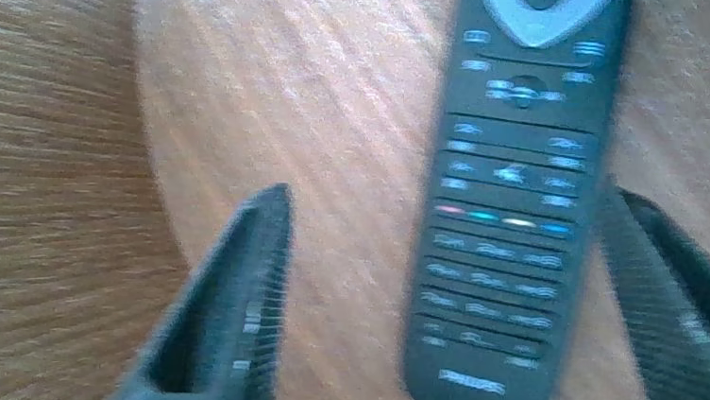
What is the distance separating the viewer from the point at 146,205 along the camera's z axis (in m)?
0.23

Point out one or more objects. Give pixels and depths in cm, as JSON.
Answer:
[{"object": "remote", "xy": [520, 161], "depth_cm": 17.6}]

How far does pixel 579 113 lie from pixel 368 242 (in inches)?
3.26

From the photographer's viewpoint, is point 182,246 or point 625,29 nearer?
point 625,29

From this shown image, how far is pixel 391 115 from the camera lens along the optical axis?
8.16 inches

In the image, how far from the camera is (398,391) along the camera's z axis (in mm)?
212

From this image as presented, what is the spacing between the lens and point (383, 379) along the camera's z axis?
0.21 m

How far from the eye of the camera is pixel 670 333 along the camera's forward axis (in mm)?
85

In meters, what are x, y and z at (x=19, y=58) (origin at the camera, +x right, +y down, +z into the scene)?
(-0.103, -0.043, 0.191)

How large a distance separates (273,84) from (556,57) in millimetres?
101

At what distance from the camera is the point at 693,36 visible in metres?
0.17

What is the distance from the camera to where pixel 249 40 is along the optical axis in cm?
22.5

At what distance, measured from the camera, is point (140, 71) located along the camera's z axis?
0.24 metres

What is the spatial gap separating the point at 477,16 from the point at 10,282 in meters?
0.15

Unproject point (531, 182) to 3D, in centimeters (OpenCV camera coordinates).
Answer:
(5.2, -0.5, 17.6)

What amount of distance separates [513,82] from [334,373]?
12.0 cm
